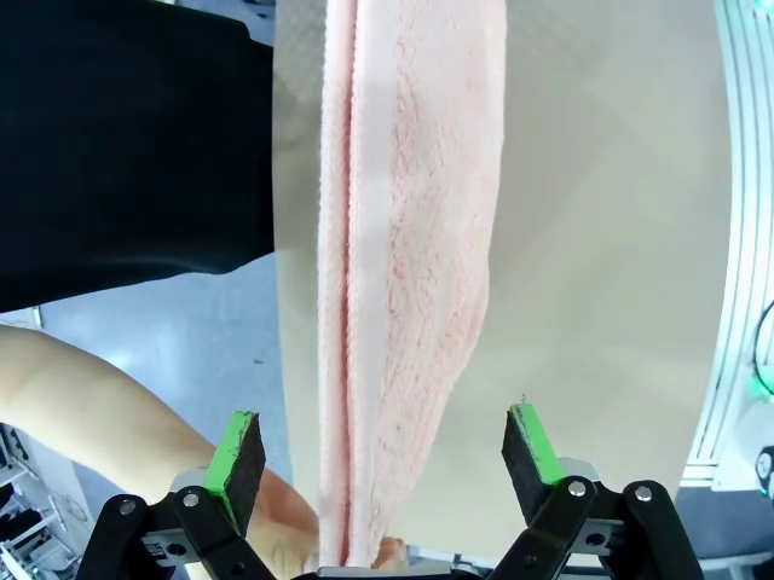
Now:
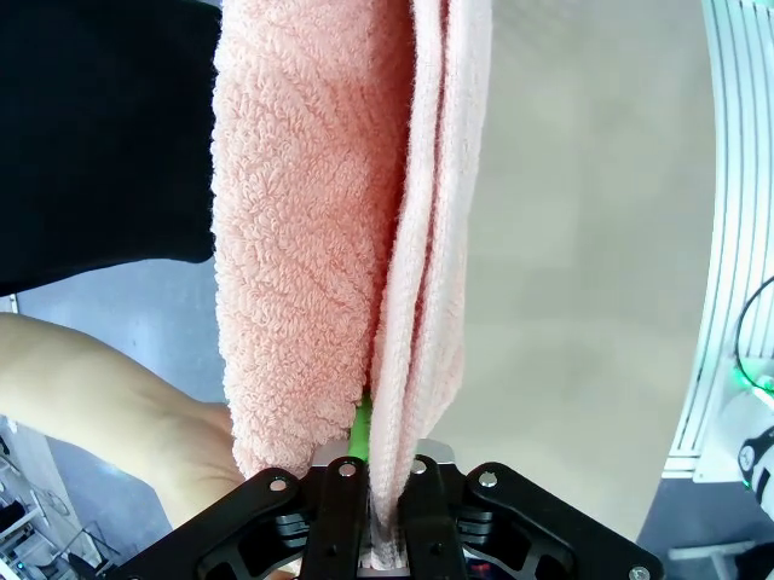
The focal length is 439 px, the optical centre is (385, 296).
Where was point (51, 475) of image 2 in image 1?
[69, 481]
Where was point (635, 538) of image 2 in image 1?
hidden
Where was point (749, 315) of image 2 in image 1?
[766, 324]
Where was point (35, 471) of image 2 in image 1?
[54, 477]
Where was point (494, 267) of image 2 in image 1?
[517, 278]
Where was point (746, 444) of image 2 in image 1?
[764, 451]
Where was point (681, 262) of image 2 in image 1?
[699, 272]
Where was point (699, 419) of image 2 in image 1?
[718, 428]
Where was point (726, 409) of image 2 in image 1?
[744, 417]
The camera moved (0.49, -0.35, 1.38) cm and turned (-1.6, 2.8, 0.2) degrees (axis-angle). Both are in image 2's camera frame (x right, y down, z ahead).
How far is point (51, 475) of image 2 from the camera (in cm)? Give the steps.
In image 1: (69, 481)
Lens distortion: too large to triangulate
Depth by eye ≈ 266.3 cm
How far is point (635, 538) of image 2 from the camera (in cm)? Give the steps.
In image 1: hidden, so can't triangulate
Depth by eye ≈ 52.4 cm
